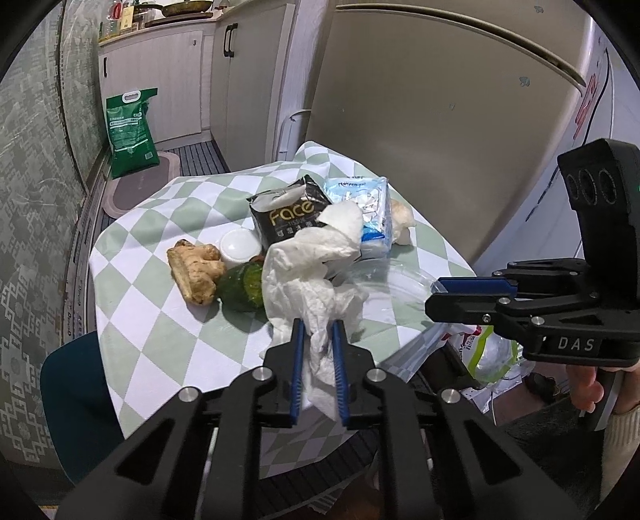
Q1. What's the camera's distance to the spot at pixel (485, 216)? Tell me briefly.
A1. Maybe 22.0 cm.

Q2. depth from camera for the spot at pixel (428, 85)
Tell me briefly.
A2. 20.9 cm or so.

Q3. Taking the spot at pixel (274, 276) as the closer one, how much farther is the spot at pixel (358, 200)? Tell me briefly.
A3. Estimated 5.8 cm.

